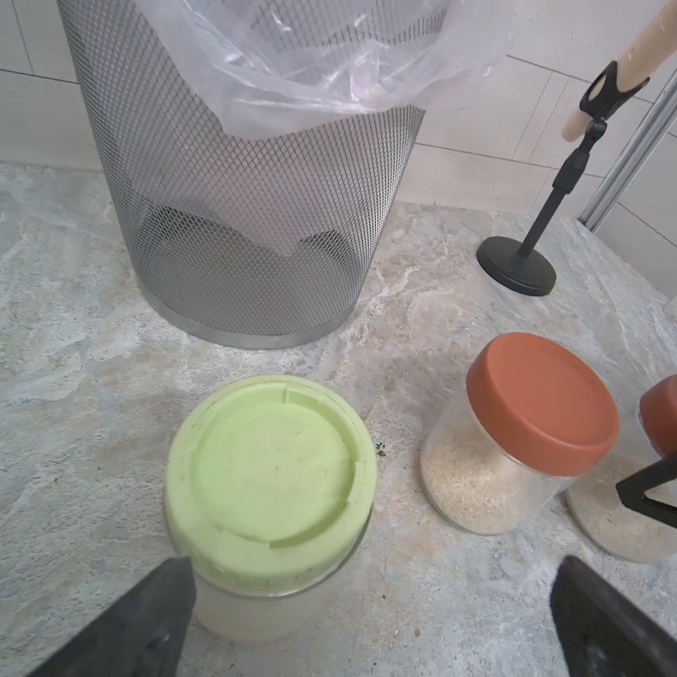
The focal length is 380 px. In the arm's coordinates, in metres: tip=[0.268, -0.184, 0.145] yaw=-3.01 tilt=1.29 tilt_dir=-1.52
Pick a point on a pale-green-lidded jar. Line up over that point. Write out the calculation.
Pale-green-lidded jar: pixel (267, 469)
Going straight down, the gripper lands at: (301, 671)
Gap right in the picture ≈ -0.033 m
Gap up in the picture ≈ 0.043 m
Picture right, in the arm's axes = (cos(yaw), sin(yaw)) = (cos(-3.01), sin(-3.01)) = (-0.991, -0.131)
Picture up, in the arm's axes = (-sin(yaw), cos(yaw)) = (0.131, -0.991)
Move = gap right · picture right + gap up · picture up = -0.033 · (-0.991, -0.131) + 0.043 · (0.131, -0.991) = (0.038, -0.038) m
New position = tip + move = (0.268, -0.184) + (0.038, -0.038) = (0.306, -0.222) m
Distance to move = √(0.038² + (-0.038)²) = 0.054 m
Lined up to begin with (within 0.02 m)? 0.054 ≥ 0.02, so no
